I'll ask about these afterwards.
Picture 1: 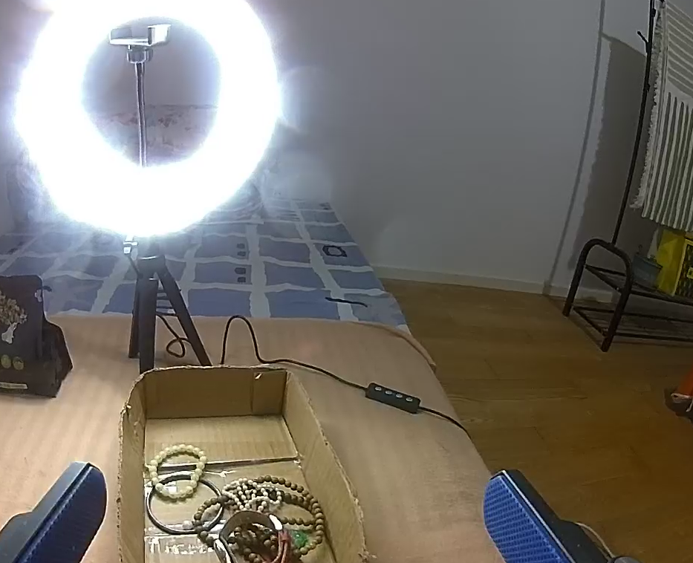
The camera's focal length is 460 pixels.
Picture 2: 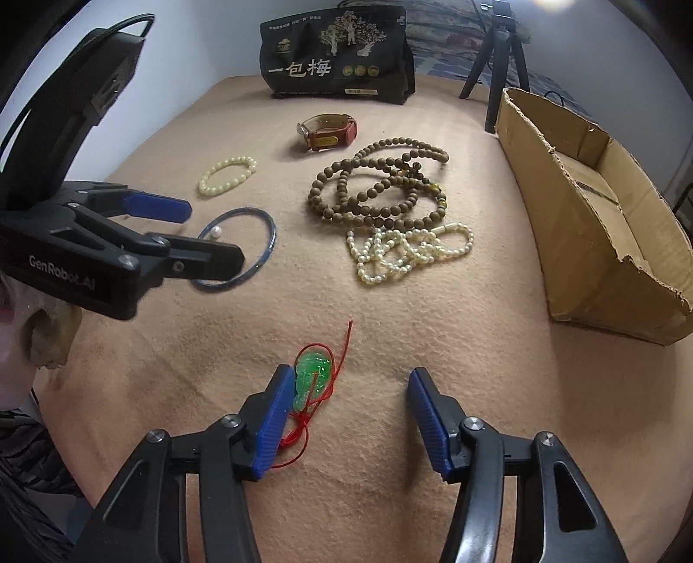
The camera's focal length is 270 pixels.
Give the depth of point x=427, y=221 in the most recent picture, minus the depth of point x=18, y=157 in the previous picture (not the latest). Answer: -85.7 centimeters
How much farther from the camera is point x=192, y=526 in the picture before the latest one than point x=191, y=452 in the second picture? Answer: 26.7 centimeters
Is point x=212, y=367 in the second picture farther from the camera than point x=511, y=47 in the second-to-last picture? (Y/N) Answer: N
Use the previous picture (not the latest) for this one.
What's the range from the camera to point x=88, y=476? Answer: 8.9 centimeters
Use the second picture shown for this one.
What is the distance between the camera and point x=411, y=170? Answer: 17.5 centimeters
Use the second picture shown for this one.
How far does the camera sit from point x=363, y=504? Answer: 9.4 centimeters
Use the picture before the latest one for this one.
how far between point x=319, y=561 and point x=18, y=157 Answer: 128.2 centimeters
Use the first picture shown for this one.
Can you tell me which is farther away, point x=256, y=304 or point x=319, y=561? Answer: Point x=256, y=304
